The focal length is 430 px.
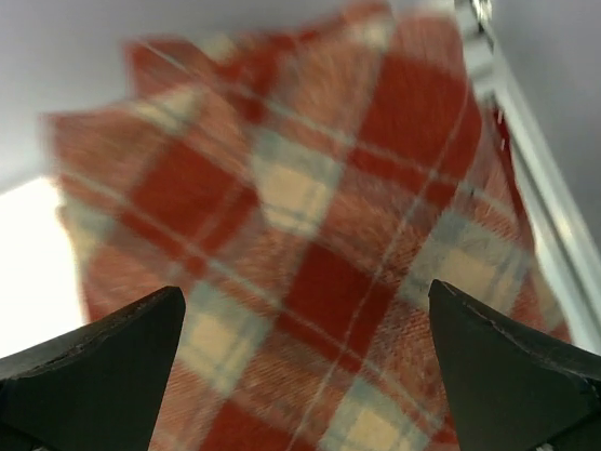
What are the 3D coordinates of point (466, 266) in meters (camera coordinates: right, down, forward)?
(0.088, 0.022, 0.223)

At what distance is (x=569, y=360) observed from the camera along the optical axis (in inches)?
3.00

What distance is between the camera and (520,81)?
28.8 cm

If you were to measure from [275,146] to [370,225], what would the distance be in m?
0.069

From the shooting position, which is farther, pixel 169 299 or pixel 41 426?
pixel 169 299

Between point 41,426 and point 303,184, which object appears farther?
point 303,184

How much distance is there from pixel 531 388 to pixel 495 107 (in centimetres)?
25.5

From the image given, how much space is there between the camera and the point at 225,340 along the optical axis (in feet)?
0.734

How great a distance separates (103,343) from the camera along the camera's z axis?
0.096 meters

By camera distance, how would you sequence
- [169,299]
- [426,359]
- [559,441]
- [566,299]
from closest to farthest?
[559,441]
[169,299]
[426,359]
[566,299]

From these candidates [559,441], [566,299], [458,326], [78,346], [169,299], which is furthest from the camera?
[566,299]

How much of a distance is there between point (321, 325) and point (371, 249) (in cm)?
4.8

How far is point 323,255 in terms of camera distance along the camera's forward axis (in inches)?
9.00

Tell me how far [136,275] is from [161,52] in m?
0.126

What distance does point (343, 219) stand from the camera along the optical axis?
0.230 m

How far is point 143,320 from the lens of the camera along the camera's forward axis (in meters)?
0.117

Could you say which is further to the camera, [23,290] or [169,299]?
[23,290]

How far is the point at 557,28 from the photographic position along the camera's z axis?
235mm

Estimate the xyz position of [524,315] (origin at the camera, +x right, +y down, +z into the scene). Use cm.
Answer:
(11.9, 4.8, 21.9)

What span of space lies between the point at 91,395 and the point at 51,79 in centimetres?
20.5

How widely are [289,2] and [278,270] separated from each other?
0.508 feet

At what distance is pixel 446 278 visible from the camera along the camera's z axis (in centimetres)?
22.2

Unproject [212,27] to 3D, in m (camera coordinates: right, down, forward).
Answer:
(-0.050, -0.112, 0.247)
